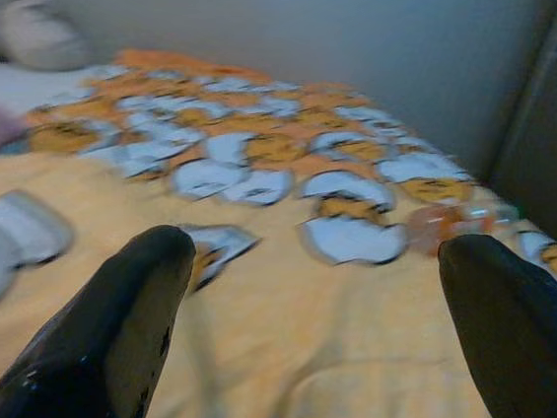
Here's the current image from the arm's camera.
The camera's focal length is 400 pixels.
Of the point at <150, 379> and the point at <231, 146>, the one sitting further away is the point at <231, 146>.
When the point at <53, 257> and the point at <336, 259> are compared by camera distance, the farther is the point at <336, 259>.
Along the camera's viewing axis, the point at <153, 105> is 88.5 centimetres out.
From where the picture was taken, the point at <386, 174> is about 67.9 centimetres away.
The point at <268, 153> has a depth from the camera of 70.4 centimetres.
